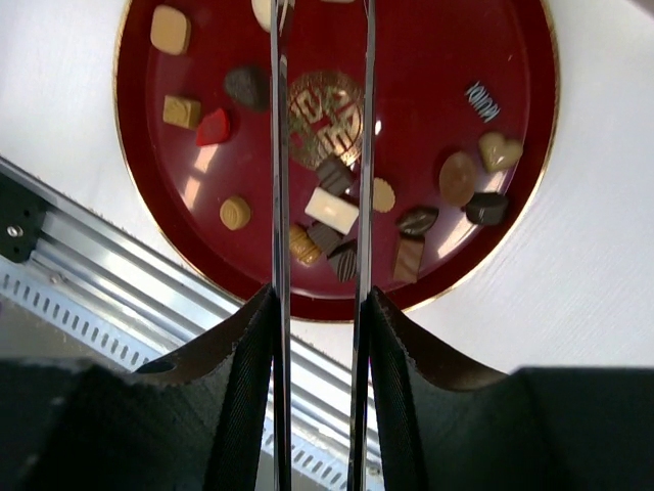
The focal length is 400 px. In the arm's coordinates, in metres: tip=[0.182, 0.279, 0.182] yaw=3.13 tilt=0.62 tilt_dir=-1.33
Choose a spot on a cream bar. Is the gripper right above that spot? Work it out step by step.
Cream bar: at (332, 210)
Going straight down, the gripper lands at: (360, 215)
Offset right in the image ≈ -0.020 m
Offset up in the image ≈ 0.004 m
Image right, in the arm's axes = (cos(yaw), sin(yaw)) = (cos(3.13), sin(3.13)) = (-1.000, 0.012)
Image up, in the arm's axes = (-sin(yaw), cos(yaw)) = (-0.012, -1.000)
Move = offset right * image right + offset up * image up = -0.020 * (-1.000, 0.012) + 0.004 * (-0.012, -1.000) = (0.020, -0.004) m
New position = tip + move = (0.182, 0.279) + (0.020, -0.004) = (0.202, 0.275) m
Length of the move = sqrt(0.020^2 + (-0.004)^2) = 0.02040 m
Lined up (within 0.02 m)? 0.02040 >= 0.02, so no
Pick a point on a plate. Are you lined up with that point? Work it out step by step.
Plate: at (429, 102)
Going straight down, the gripper lands at: (360, 215)
Offset right in the image ≈ 0.044 m
Offset up in the image ≈ 0.079 m
Image right, in the arm's axes = (cos(yaw), sin(yaw)) = (cos(3.13), sin(3.13)) = (-1.000, 0.012)
Image up, in the arm's axes = (-sin(yaw), cos(yaw)) = (-0.012, -1.000)
Move = offset right * image right + offset up * image up = 0.044 * (-1.000, 0.012) + 0.079 * (-0.012, -1.000) = (-0.045, -0.078) m
New position = tip + move = (0.182, 0.279) + (-0.045, -0.078) = (0.137, 0.201) m
Length of the move = sqrt((-0.045)^2 + (-0.078)^2) = 0.090 m
Lined up (within 0.02 m)? 0.090 >= 0.02, so no
